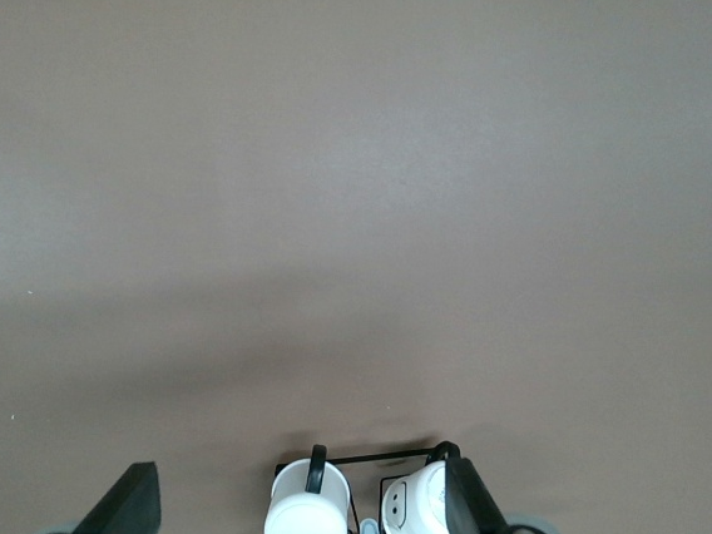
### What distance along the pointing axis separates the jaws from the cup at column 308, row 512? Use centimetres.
31.3

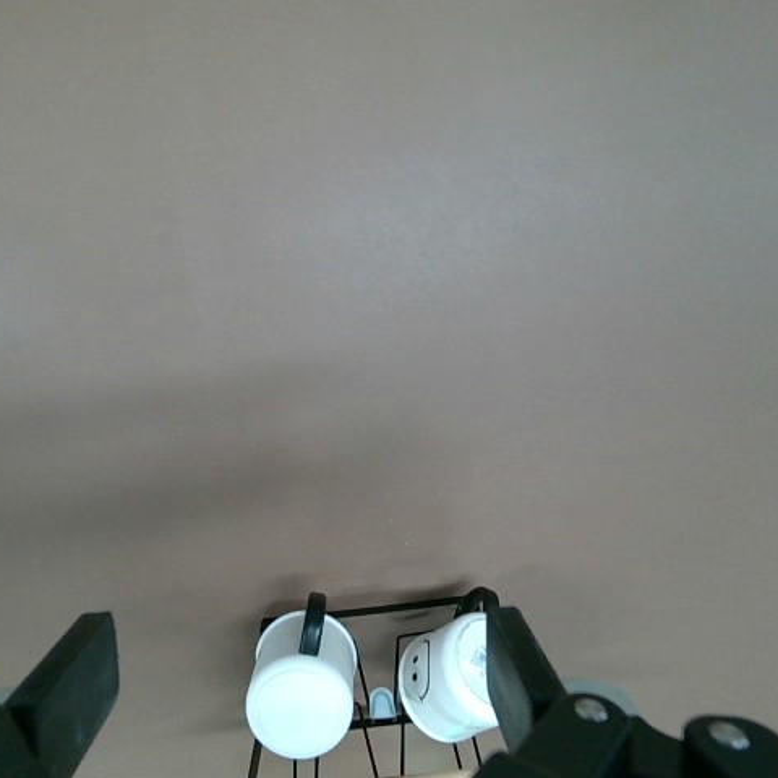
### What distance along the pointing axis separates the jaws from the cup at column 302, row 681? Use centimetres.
31.2

